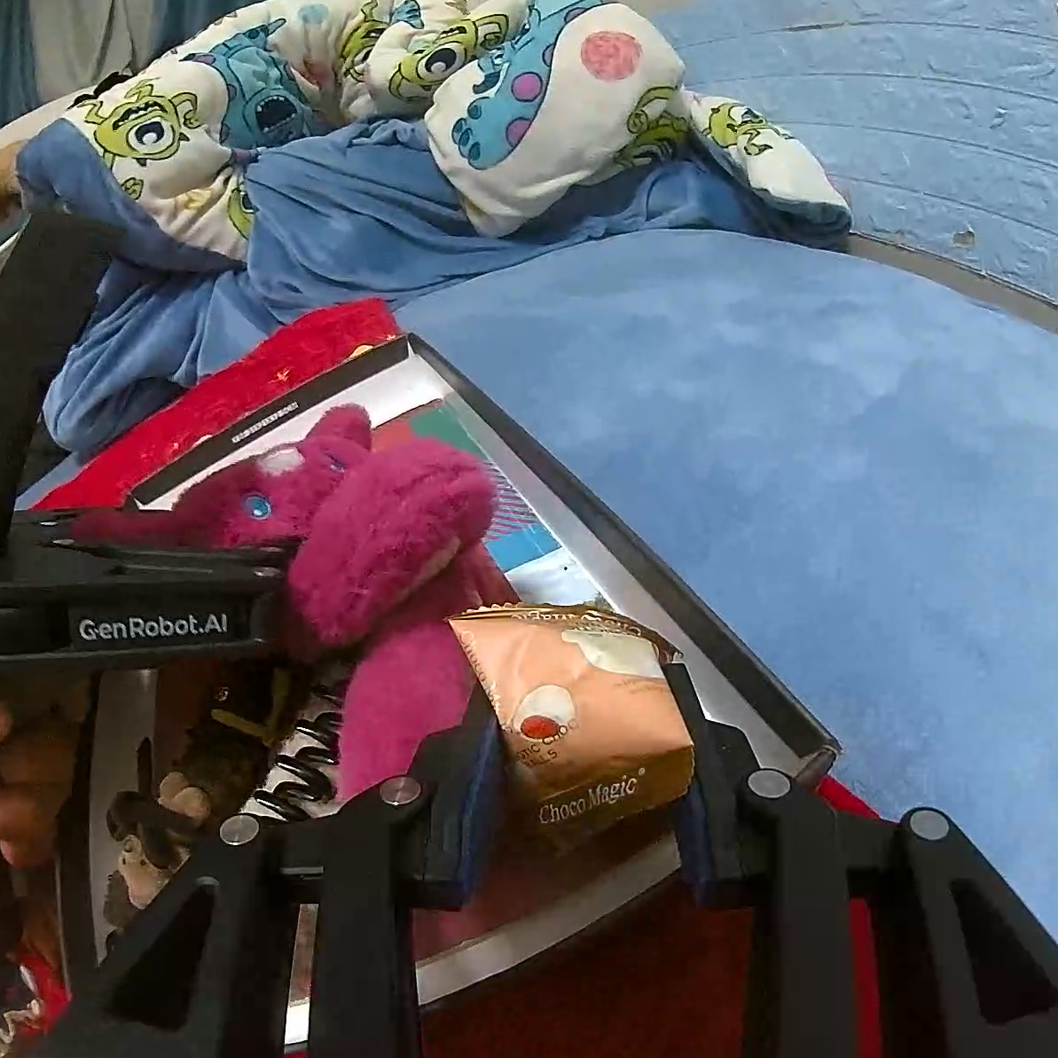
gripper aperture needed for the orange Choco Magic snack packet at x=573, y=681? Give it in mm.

30 mm.

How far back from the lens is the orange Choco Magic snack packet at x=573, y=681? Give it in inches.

3.7 in.

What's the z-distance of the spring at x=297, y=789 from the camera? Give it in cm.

12.8 cm.

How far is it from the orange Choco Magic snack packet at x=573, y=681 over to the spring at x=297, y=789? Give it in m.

0.096 m.

